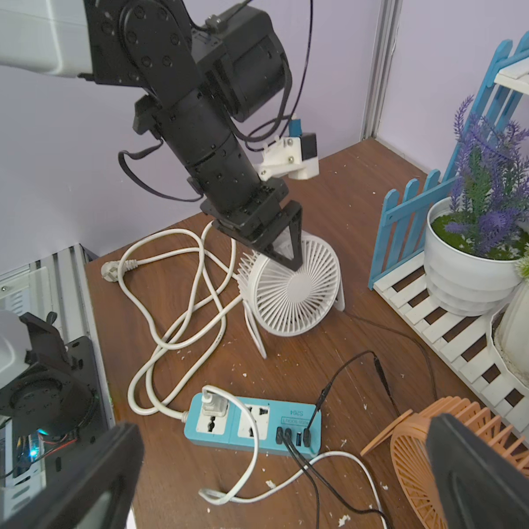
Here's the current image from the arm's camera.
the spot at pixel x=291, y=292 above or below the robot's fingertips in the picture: above
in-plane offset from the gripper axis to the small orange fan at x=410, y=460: right 13.2 cm and down 18.7 cm
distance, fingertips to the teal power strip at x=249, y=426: 27.9 cm
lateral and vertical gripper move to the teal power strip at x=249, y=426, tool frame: left 2.3 cm and down 22.1 cm
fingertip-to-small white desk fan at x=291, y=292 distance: 28.2 cm
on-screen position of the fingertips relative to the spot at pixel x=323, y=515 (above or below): above
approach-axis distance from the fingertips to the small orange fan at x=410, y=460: 11.1 cm
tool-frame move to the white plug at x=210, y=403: left 6.9 cm, down 20.2 cm and forward 18.2 cm
